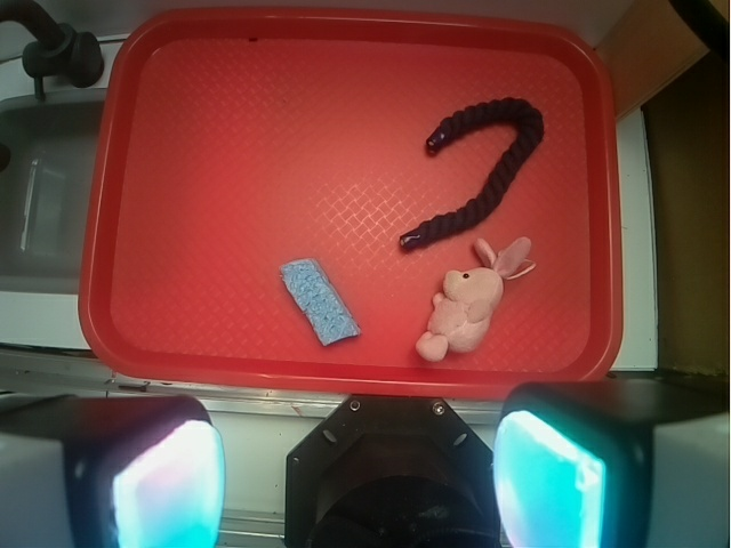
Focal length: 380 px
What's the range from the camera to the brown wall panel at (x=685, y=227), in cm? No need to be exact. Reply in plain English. The distance from the camera to the brown wall panel at (x=685, y=227) is 27 centimeters.
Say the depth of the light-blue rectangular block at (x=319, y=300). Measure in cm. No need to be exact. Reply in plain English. The distance from the camera to the light-blue rectangular block at (x=319, y=300) is 27 centimeters.
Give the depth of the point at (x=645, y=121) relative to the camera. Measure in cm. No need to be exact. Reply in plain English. The distance between the lens and the point at (x=645, y=121) is 30 centimeters.
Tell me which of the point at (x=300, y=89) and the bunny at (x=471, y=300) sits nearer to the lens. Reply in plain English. Of the bunny at (x=471, y=300) and the point at (x=300, y=89), the one nearer the lens is the bunny at (x=471, y=300).
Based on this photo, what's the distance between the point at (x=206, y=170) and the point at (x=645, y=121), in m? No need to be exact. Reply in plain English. The actual distance between the point at (x=206, y=170) and the point at (x=645, y=121) is close to 0.38 meters.
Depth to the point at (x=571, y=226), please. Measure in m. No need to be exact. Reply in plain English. From the viewpoint of this photo, the point at (x=571, y=226) is 0.29 meters away.
